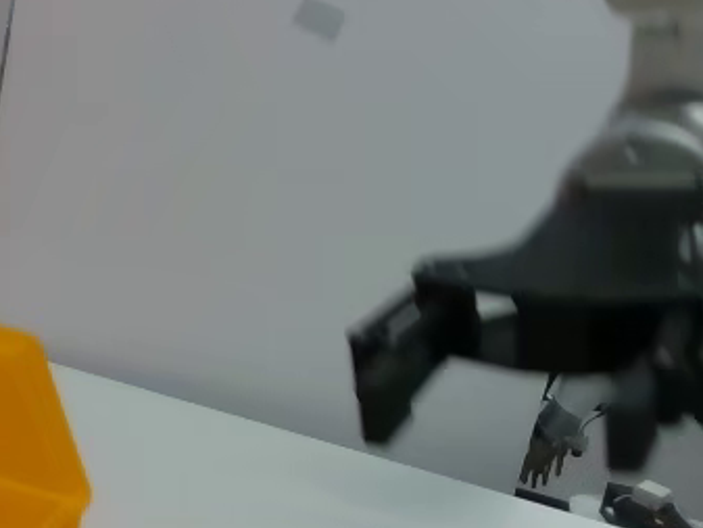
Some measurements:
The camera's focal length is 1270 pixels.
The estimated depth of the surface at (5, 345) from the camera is 494 mm.
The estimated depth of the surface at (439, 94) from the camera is 832 mm.
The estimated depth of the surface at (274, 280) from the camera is 856 mm.
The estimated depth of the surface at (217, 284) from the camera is 857 mm.
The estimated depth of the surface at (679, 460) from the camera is 2617 mm.
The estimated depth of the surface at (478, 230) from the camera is 848 mm.
